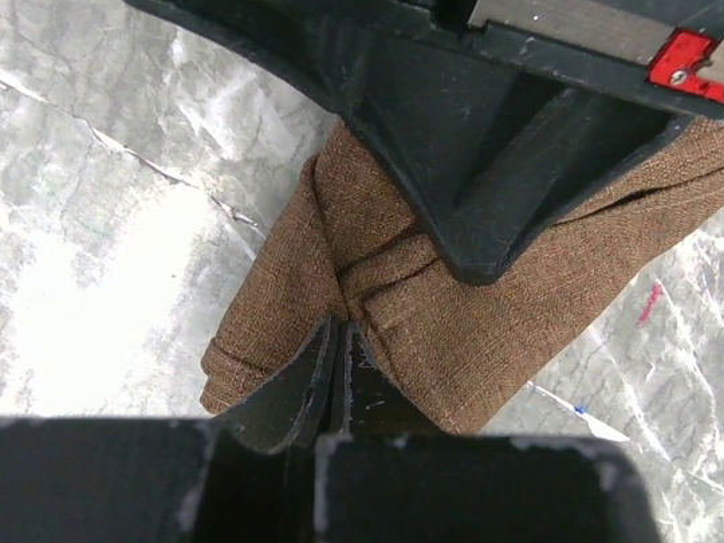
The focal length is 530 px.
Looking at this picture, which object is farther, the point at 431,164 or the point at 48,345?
the point at 48,345

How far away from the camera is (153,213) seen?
155 mm

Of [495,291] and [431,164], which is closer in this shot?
[431,164]

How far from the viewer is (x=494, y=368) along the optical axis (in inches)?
6.33

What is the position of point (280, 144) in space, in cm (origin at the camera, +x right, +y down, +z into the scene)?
(-2.4, -3.8, 15.7)

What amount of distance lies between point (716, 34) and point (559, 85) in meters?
0.03

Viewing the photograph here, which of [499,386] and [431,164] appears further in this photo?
[499,386]

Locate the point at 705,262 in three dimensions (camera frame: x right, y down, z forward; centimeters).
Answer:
(12.6, -0.3, 18.9)

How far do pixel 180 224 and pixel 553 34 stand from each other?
0.388ft

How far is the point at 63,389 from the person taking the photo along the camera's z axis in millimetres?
160

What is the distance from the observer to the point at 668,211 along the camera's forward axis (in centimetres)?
16.5

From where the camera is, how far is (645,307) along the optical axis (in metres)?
0.19

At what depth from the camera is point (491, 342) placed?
16.1cm

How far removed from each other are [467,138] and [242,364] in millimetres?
90

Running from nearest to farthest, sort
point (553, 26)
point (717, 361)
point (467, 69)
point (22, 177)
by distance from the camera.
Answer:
point (553, 26) < point (467, 69) < point (22, 177) < point (717, 361)

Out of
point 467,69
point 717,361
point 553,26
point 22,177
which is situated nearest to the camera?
point 553,26

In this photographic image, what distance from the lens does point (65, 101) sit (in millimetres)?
145

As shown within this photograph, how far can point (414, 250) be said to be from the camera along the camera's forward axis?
0.509 ft

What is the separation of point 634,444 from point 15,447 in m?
0.22

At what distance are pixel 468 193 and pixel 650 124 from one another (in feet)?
0.14

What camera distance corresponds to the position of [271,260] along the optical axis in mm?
152

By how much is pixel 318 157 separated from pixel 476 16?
88 mm

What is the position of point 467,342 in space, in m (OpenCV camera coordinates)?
(0.032, 0.022, 0.160)
